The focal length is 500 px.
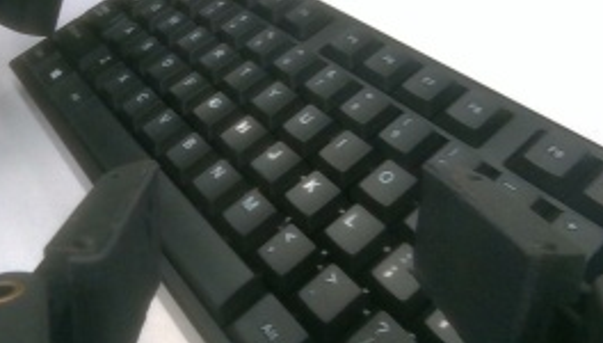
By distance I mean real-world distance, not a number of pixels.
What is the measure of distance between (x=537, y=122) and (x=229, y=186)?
0.338 feet

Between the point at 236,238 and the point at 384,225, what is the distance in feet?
0.15

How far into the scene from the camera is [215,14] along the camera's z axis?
0.23 meters

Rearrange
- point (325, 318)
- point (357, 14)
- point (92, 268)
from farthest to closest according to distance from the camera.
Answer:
point (357, 14) → point (325, 318) → point (92, 268)

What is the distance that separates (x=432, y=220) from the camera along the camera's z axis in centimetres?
9.7

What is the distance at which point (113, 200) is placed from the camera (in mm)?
80

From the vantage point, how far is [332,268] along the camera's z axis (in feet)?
0.48

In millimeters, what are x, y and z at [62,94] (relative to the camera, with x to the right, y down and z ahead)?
(-109, -35, 215)

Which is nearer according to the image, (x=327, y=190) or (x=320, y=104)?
(x=327, y=190)

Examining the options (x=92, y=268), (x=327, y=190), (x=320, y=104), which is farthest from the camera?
(x=320, y=104)

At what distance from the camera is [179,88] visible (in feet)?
0.66

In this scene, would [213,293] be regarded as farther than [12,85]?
No

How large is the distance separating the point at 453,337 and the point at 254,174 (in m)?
0.08

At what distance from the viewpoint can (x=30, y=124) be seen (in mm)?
231

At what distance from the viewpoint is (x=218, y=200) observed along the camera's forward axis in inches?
6.59

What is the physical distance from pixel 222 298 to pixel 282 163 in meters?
0.05

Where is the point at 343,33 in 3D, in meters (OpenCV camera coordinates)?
(0.017, -0.057, 0.206)

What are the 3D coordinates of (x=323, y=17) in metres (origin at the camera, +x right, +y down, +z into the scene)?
(0.009, -0.066, 0.215)

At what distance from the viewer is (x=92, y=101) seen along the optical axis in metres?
0.21

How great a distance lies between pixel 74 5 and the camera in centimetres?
29.1

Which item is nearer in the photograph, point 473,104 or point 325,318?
point 325,318

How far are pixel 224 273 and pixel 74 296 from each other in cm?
8.9

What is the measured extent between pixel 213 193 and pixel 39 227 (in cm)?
8.3
